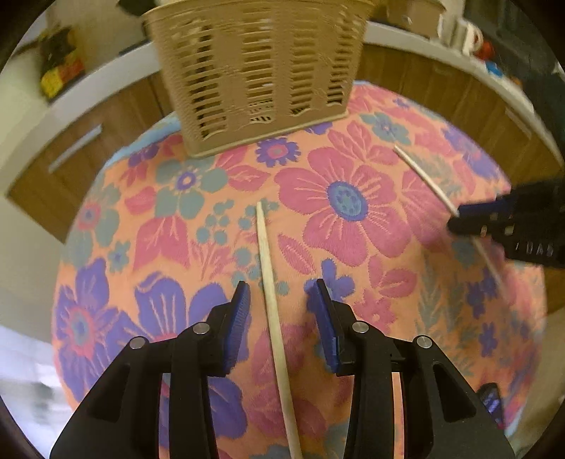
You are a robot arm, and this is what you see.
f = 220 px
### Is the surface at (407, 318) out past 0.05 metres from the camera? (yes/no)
Yes.

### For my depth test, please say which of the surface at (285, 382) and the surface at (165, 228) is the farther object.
The surface at (165, 228).

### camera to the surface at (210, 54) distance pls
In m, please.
About 0.11 metres.

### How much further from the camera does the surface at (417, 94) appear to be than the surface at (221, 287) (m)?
About 0.35 metres.

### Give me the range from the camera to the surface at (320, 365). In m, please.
About 0.11 metres.

